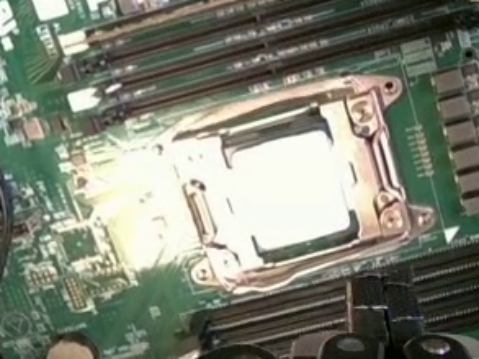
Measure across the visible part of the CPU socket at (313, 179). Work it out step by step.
Actual size ≈ 8.5 cm
Edges: (184, 211), (392, 160)
Size in pixels = sqrt((392 - 184)^2 + (211 - 160)^2) = 214 px
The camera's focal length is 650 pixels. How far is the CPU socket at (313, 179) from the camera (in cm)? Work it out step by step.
Distance = focal length * actual size / size in pixels = 650 * 8.5 / 214 = 25.8 cm
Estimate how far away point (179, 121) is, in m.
0.252
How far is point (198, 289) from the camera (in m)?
0.270
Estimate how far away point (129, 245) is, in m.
0.265
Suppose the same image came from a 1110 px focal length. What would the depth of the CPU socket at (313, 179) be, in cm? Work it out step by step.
Distance = focal length * actual size / size in pixels = 1110 * 8.5 / 214 = 44.1 cm
